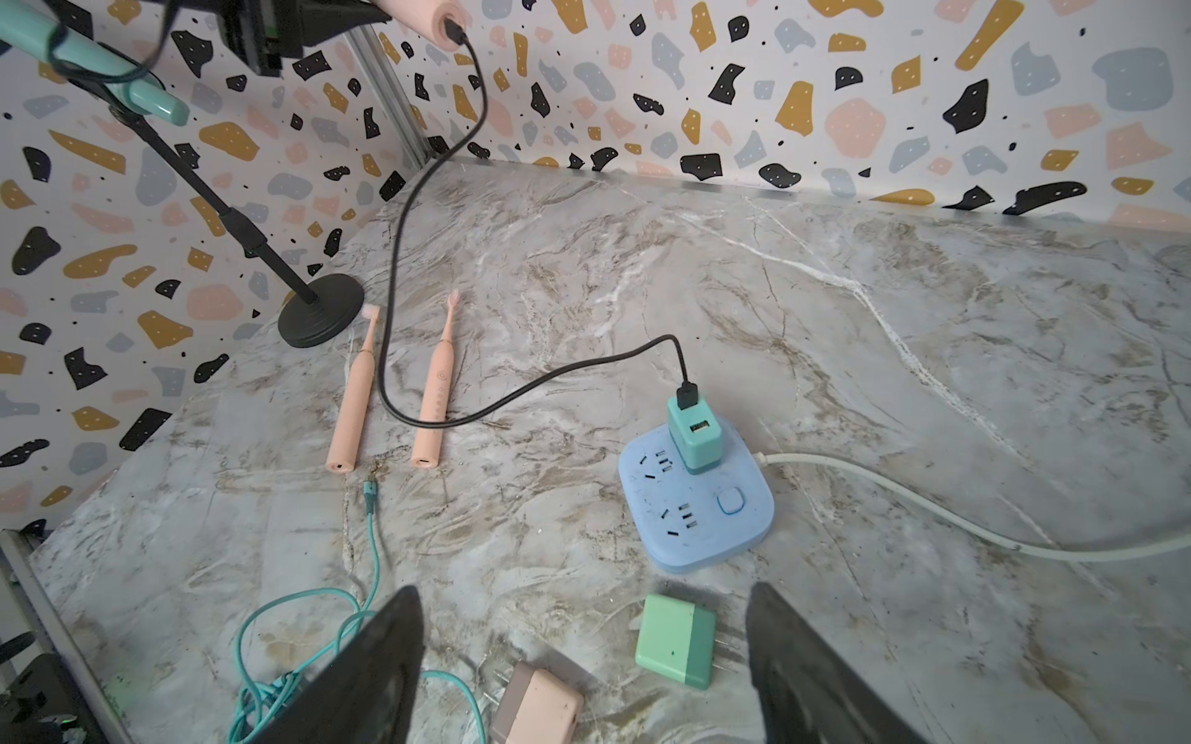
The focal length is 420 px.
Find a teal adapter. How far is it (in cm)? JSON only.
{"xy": [696, 437], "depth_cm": 27.5}
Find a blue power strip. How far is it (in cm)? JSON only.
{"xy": [703, 515], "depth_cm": 29.1}
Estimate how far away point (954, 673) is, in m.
0.243
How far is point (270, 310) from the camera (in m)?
0.648
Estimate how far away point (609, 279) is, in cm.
48.5
